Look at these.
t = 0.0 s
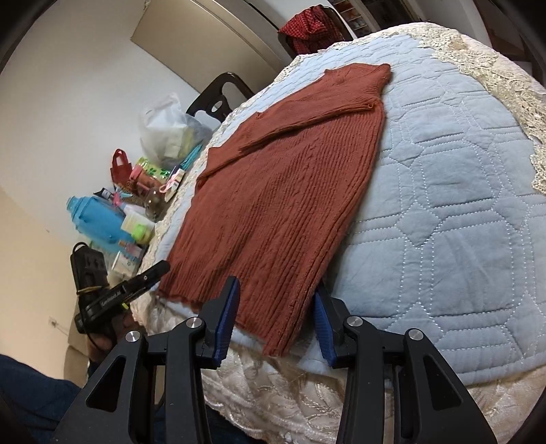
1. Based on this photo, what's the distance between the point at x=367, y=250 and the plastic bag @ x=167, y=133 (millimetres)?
1045
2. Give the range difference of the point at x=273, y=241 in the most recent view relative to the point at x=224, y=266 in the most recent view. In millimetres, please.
-28
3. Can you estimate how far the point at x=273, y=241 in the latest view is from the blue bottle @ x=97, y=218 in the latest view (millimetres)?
772
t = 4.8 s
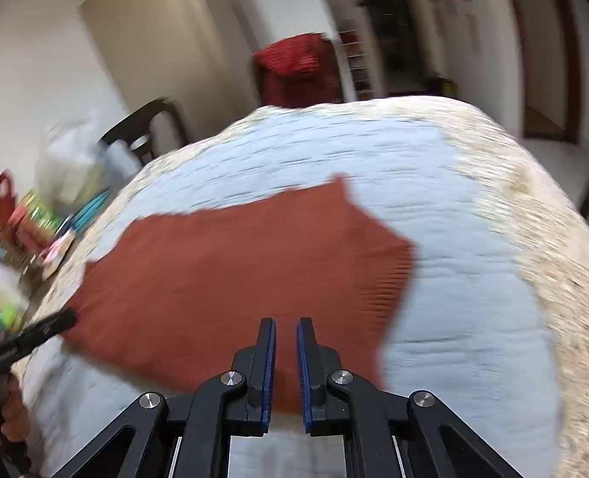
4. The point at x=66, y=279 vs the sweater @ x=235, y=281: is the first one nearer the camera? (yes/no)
no
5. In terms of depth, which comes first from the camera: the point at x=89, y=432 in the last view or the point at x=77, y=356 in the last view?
point at x=89, y=432 in the last view
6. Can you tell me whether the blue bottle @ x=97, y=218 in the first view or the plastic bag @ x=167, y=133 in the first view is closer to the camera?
blue bottle
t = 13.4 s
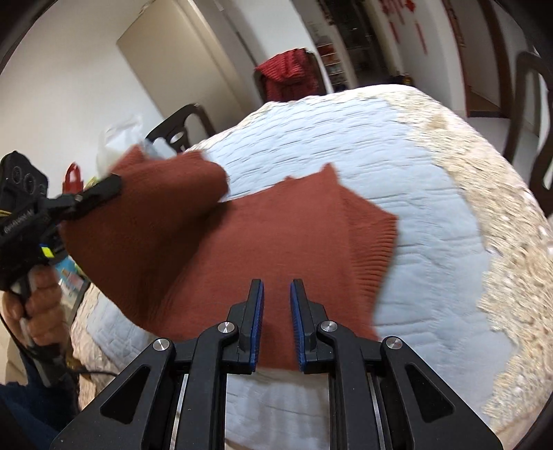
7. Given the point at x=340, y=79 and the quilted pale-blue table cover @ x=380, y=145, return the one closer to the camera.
quilted pale-blue table cover @ x=380, y=145
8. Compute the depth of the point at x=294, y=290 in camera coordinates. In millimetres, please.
110
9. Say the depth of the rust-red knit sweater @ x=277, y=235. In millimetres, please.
189
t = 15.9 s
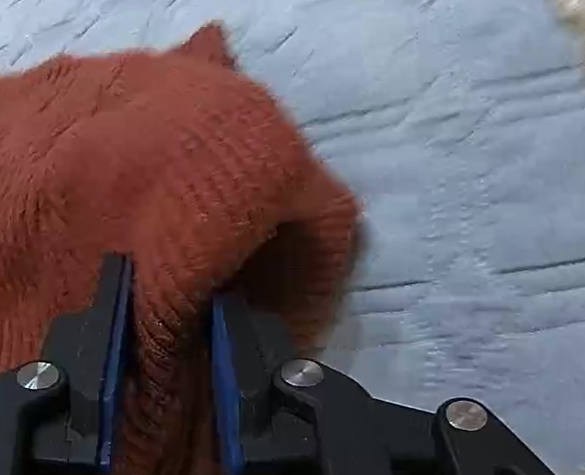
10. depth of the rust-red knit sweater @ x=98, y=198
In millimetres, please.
127
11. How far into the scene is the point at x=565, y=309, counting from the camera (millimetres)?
119
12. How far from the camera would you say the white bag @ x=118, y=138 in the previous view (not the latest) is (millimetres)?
717
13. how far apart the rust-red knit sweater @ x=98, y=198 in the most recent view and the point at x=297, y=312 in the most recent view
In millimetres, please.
58
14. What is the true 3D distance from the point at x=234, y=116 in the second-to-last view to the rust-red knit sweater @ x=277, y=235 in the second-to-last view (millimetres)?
1166
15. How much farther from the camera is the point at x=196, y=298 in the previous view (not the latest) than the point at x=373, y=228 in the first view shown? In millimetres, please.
56
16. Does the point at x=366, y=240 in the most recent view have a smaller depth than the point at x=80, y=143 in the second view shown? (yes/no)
yes
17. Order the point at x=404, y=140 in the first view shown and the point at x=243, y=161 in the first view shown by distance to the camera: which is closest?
point at x=404, y=140 in the first view shown
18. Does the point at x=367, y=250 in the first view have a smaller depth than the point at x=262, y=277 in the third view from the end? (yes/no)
yes
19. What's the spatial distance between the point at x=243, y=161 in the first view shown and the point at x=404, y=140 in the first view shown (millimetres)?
226
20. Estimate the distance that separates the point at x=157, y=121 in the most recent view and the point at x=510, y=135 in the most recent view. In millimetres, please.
99
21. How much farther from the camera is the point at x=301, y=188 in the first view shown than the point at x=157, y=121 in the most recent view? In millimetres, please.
33
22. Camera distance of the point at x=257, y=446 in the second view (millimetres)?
111
